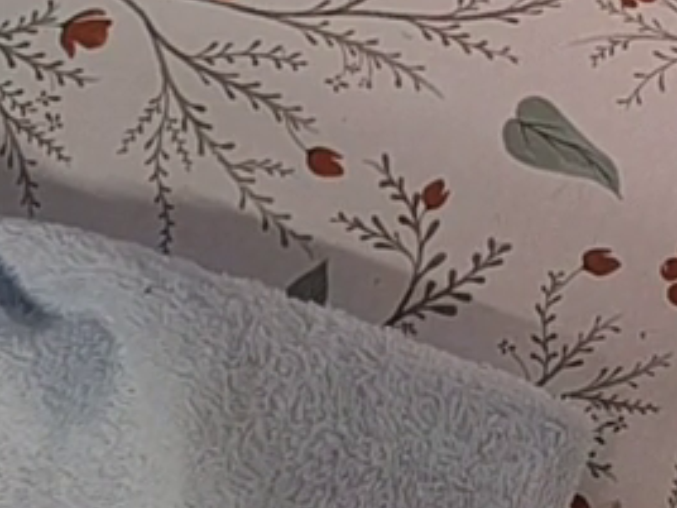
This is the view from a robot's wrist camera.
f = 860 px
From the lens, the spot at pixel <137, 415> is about 17.0cm away.
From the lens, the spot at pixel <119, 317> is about 17.5cm away.
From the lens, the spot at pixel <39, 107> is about 22.0cm away.
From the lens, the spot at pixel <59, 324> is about 17.5cm away.
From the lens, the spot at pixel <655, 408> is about 18.1cm away.
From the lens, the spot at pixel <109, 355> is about 17.5cm away.
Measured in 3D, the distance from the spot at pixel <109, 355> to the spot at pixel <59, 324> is 1.3cm.
